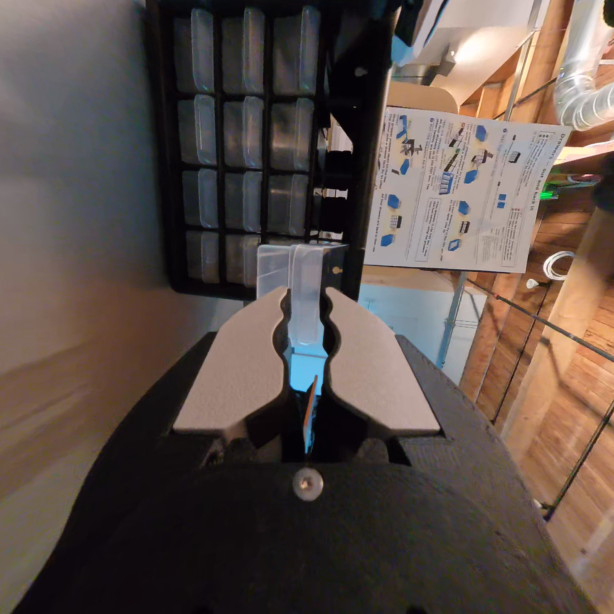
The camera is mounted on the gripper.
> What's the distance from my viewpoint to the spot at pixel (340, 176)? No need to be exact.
0.24 m
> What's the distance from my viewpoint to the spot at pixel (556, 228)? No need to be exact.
3.22 m
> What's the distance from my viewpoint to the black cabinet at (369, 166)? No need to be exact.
0.23 m
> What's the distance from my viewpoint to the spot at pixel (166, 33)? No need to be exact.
0.22 m
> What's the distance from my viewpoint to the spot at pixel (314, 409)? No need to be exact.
2.94 m
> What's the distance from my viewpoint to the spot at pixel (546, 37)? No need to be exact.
3.39 m
